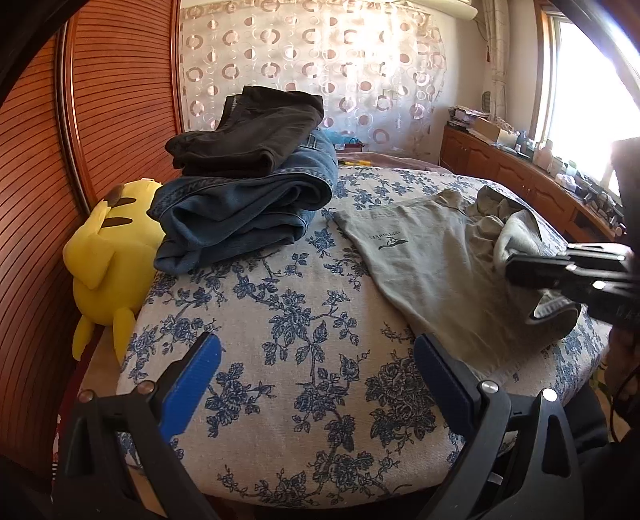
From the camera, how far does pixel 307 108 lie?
0.286 meters

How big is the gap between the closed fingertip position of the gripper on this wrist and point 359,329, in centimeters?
5.9

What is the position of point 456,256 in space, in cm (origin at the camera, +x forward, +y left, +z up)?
(23.6, -14.8, 1.0)

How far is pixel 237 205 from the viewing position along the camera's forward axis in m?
0.188

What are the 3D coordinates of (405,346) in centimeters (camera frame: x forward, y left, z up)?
(16.8, -6.4, -6.0)

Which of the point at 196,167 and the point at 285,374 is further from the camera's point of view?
the point at 196,167

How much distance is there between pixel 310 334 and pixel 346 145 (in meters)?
1.861

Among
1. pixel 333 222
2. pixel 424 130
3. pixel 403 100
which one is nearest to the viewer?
pixel 333 222

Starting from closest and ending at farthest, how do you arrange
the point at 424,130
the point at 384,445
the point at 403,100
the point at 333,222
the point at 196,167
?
the point at 384,445 < the point at 196,167 < the point at 333,222 < the point at 403,100 < the point at 424,130

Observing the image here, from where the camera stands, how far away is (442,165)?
2.006 meters

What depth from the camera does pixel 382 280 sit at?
212mm

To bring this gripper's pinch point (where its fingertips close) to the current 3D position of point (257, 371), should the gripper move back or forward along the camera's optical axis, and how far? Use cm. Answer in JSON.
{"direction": "forward", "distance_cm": 2.0}

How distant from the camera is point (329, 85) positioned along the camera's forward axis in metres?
1.583

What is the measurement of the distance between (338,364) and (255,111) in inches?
12.81

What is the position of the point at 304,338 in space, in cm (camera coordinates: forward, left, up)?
(17.3, 1.0, -5.3)

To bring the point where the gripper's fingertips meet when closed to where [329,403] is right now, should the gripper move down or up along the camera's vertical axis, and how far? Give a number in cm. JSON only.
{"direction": "down", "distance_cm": 5.1}

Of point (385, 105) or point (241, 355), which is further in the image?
point (385, 105)

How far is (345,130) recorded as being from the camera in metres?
1.849

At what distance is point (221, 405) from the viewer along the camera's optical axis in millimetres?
130

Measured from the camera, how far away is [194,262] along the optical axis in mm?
204

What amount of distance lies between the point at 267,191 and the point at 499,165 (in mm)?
1830

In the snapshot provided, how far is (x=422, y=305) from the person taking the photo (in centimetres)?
18.9

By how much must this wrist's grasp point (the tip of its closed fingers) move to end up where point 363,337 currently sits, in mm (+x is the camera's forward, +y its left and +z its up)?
(43, -33, -18)

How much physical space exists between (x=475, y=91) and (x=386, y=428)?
269.1 centimetres

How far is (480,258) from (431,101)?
215.1 cm

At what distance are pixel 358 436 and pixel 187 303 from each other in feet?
0.557

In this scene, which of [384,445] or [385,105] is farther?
[385,105]
